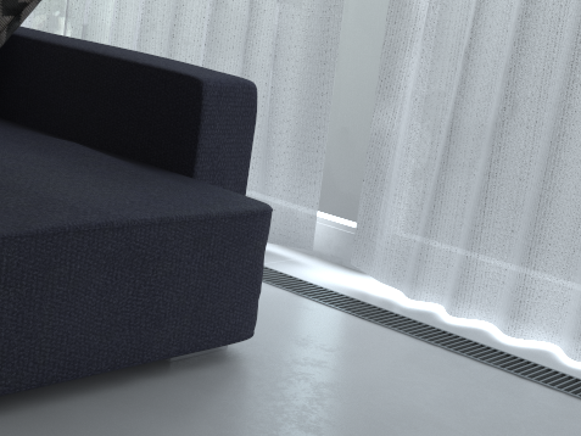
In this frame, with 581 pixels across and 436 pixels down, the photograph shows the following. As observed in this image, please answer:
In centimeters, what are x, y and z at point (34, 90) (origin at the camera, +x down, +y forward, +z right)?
(-30, 253, -59)

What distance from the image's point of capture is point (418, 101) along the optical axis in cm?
251

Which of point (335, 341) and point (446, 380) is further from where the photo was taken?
point (335, 341)

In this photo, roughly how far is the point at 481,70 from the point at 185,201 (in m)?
0.87

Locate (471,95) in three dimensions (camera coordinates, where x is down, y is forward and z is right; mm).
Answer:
(-283, 2458, 420)

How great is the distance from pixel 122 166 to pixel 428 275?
0.84 metres

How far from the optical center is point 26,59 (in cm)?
254

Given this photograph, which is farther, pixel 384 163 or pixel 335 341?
pixel 384 163

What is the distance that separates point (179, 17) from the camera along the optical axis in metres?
3.12

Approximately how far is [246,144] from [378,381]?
595 millimetres

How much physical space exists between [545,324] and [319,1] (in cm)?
103

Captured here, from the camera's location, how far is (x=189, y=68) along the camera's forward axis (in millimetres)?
2280

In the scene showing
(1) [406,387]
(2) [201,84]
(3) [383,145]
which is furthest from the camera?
(3) [383,145]

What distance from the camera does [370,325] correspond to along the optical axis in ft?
7.84

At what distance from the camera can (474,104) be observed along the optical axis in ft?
8.09

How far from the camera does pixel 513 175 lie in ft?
7.89

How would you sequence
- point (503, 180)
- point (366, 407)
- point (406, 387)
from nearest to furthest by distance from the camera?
point (366, 407)
point (406, 387)
point (503, 180)

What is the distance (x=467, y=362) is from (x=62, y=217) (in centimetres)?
94

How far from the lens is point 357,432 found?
5.86ft

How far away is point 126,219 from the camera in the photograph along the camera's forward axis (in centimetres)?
176

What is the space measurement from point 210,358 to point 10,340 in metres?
0.49

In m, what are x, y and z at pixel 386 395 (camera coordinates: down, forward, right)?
(0.32, 1.98, 0.18)

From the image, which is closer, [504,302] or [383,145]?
[504,302]
